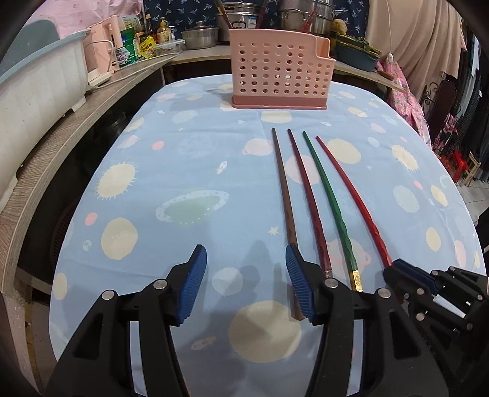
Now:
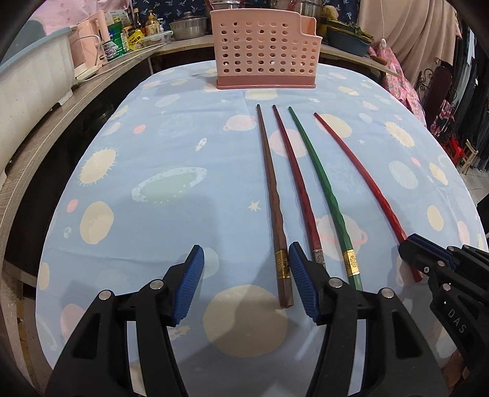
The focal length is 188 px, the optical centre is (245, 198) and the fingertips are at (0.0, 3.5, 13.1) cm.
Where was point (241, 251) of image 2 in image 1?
[261, 271]
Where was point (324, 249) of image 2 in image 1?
[333, 270]
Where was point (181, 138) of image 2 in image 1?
[200, 159]
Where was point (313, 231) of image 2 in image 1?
[324, 253]
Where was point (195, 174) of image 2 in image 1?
[218, 198]
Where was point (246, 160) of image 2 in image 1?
[265, 186]
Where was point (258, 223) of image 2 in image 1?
[277, 247]
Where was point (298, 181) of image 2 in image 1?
[312, 207]
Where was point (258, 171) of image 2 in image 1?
[275, 197]
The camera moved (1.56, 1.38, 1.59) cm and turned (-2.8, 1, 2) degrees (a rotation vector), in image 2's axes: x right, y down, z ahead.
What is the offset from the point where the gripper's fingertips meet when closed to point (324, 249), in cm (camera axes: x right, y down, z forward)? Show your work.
In image 1: (333, 270)
Lens distortion: too large to triangulate
Estimated depth ≈ 12.9 cm
Right of the camera ≈ 5.9 cm
Down from the camera ≈ 3.9 cm
Offset = (right, down, depth) - fingertips = (5.9, 3.9, 12.9) - (0.0, 3.5, 13.1) = (5.9, 0.4, -0.2) cm
Between the fingers? no
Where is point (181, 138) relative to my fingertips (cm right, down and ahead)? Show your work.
In image 1: (200, 159)
Lens distortion: too large to triangulate
Estimated depth ≈ 20.4 cm
Right of the camera ≈ -7.5 cm
Down from the camera ≈ -7.0 cm
Offset = (right, down, depth) - fingertips = (-7.5, -7.0, 20.4) - (0.0, 3.5, 13.1) = (-7.5, -10.5, 7.3) cm
Between the fingers? no
